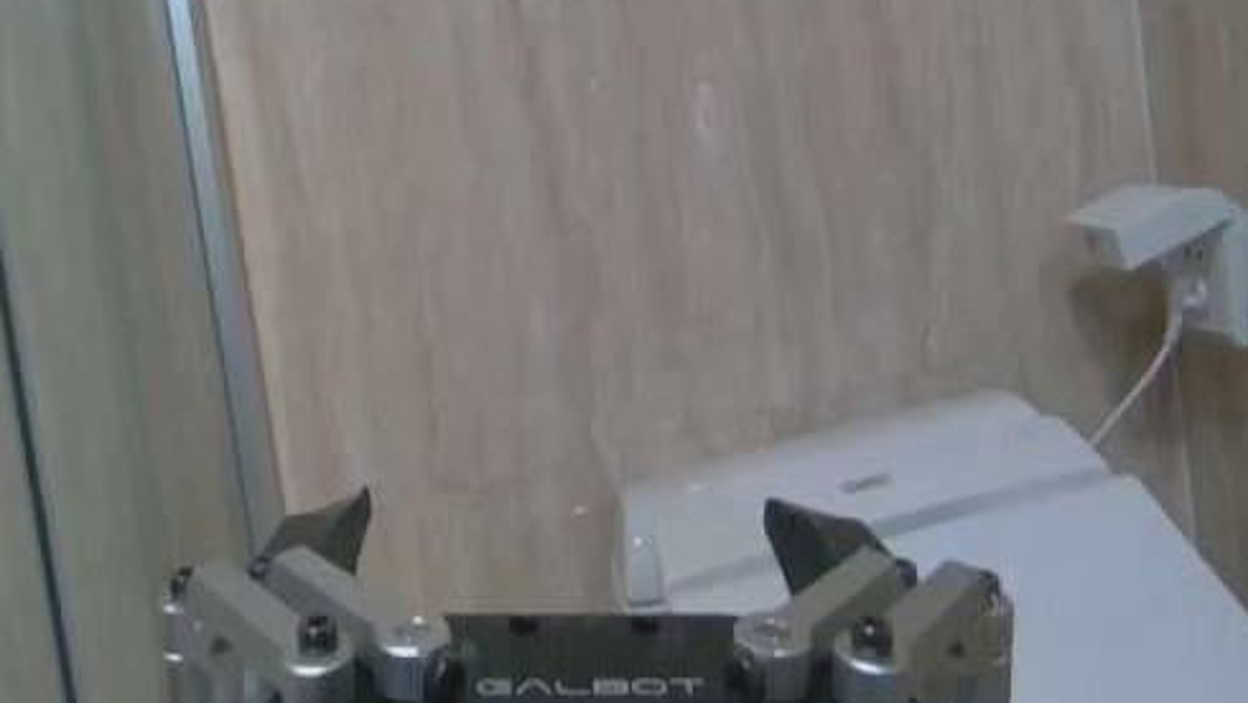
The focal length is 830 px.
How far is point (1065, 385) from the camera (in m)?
0.98
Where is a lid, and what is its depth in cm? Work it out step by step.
Location: (918, 467)
Opposite edges: (616, 566), (1080, 439)
Span in the image = √((1080 - 616)² + (566 - 439)²) = 481 px
Physical span ≈ 42.2 cm
Distance = focal length × physical span / span in the image = 830 × 42.2 / 481 = 72.8 cm
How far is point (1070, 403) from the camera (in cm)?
98.1
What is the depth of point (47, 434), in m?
0.64
